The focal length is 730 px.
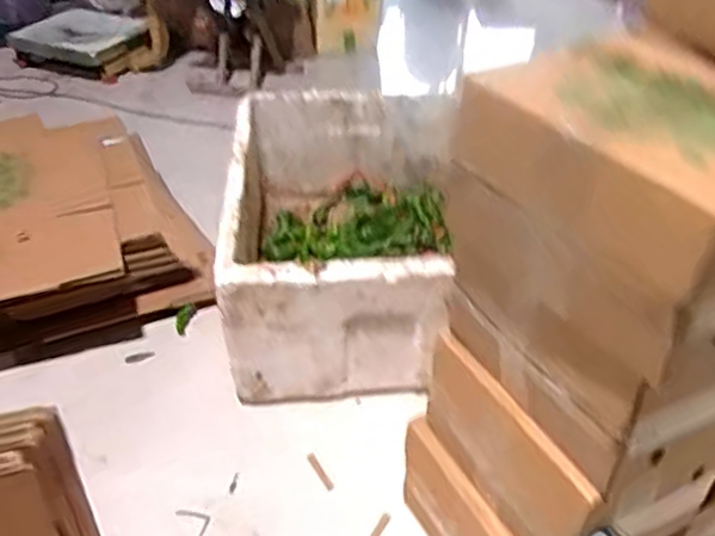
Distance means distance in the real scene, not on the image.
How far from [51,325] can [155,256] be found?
19.6 centimetres

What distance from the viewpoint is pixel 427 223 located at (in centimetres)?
141.6

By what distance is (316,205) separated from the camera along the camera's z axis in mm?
1498

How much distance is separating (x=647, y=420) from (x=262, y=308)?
548mm

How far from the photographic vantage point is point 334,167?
1483 mm

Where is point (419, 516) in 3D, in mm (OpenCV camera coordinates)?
(79, 314, 906)

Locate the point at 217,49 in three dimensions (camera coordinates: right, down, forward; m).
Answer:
(-0.394, -0.617, 2.124)

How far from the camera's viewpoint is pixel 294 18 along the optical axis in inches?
83.07

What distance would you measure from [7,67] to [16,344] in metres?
1.085

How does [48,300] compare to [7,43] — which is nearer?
[48,300]

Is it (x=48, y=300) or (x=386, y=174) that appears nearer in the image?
(x=48, y=300)

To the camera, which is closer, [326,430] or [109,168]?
[326,430]

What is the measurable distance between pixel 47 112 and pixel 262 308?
1.280 m

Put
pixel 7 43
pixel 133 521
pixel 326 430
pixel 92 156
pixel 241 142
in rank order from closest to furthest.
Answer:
pixel 133 521 < pixel 326 430 < pixel 241 142 < pixel 92 156 < pixel 7 43

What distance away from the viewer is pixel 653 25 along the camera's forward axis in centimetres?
69.1

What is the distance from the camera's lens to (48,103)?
193.8 centimetres

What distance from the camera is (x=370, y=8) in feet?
7.114

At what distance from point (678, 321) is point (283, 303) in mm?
585

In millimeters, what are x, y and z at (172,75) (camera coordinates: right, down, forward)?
(-512, -532, 2081)

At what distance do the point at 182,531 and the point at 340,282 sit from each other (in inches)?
15.02

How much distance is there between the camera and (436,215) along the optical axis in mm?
1396

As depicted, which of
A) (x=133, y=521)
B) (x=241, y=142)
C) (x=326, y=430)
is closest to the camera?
(x=133, y=521)

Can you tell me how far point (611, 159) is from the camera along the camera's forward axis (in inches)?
19.14
